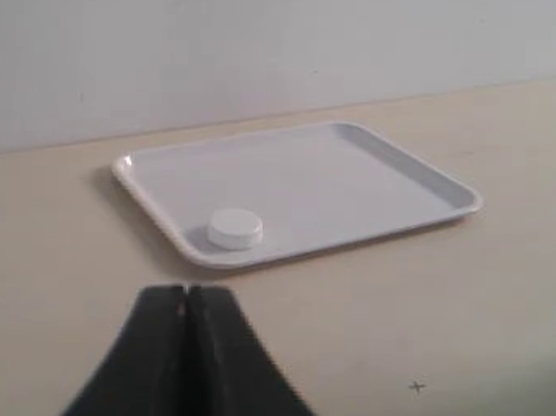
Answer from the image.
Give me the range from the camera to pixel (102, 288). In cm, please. Roughly 42.7 centimetres
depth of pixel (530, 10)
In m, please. Roughly 0.747 metres
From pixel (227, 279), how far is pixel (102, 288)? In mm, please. Roughly 70 millimetres
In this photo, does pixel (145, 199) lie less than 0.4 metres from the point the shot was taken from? No
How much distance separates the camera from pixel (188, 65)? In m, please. Roughly 0.598 metres
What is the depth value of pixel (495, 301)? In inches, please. Roughly 18.1 inches
